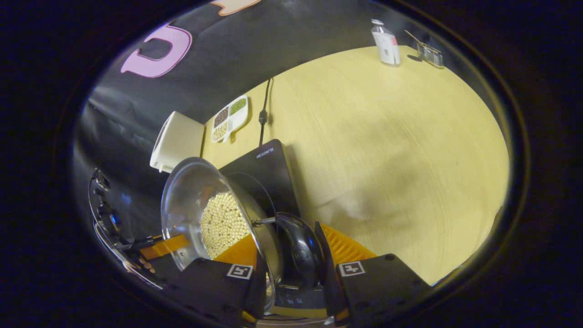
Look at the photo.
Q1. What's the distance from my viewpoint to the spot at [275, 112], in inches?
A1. 13.5

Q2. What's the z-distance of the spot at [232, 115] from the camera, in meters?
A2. 0.398

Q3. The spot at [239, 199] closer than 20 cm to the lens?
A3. Yes

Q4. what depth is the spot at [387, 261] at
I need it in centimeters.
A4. 5.5

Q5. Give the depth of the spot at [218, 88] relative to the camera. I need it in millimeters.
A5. 386

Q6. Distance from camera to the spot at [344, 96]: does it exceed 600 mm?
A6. No

